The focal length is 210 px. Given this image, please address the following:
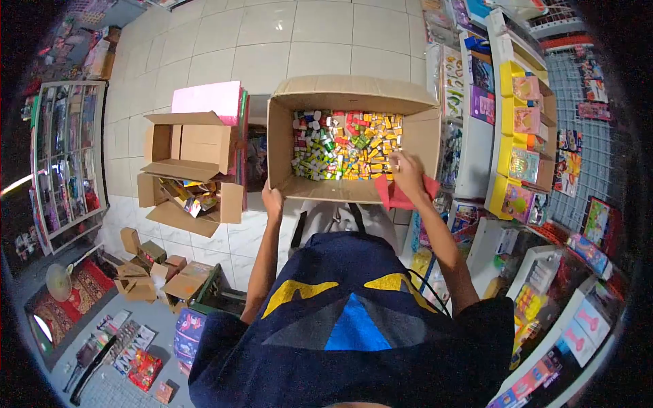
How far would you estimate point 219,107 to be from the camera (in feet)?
2.490

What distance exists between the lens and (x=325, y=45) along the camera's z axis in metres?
1.052

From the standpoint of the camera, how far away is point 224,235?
1.447 m

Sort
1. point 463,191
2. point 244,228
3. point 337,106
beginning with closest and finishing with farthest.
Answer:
point 337,106 → point 463,191 → point 244,228

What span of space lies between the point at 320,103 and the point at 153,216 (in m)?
0.889

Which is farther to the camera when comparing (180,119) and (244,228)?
(244,228)

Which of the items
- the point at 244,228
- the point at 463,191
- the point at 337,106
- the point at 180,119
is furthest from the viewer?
the point at 244,228

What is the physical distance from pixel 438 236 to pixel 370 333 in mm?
312

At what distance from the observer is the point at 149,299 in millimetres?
1255

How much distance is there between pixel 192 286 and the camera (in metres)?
1.274

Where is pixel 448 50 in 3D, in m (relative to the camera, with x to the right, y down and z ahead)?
(0.751, -0.918, 0.787)

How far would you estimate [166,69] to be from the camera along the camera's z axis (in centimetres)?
111.1

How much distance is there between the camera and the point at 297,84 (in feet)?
1.644

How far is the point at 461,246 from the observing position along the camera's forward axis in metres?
0.933

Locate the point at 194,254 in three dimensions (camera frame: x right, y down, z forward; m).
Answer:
(-1.091, 0.412, 1.561)

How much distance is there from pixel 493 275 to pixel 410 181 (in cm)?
74.1

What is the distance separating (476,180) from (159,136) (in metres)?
1.610

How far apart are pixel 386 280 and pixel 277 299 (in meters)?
0.174

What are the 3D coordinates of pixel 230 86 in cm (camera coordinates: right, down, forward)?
(-38.4, -52.5, 73.6)

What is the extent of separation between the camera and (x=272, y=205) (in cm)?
54.6

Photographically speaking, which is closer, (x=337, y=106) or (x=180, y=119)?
(x=337, y=106)

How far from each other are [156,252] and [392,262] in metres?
1.967

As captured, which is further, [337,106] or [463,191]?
[463,191]
